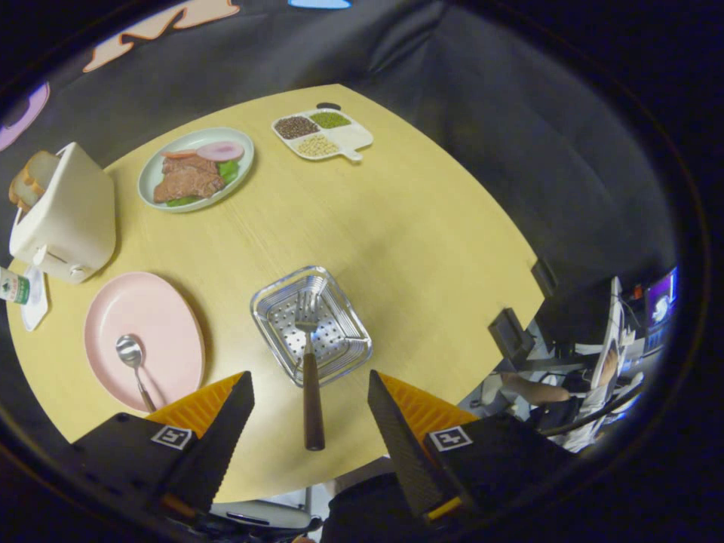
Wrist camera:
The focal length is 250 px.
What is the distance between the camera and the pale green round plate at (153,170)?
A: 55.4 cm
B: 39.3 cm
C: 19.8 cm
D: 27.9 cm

D

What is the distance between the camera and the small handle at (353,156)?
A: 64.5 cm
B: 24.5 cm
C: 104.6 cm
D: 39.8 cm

D

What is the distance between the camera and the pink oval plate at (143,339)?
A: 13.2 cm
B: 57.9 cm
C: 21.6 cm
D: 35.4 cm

C

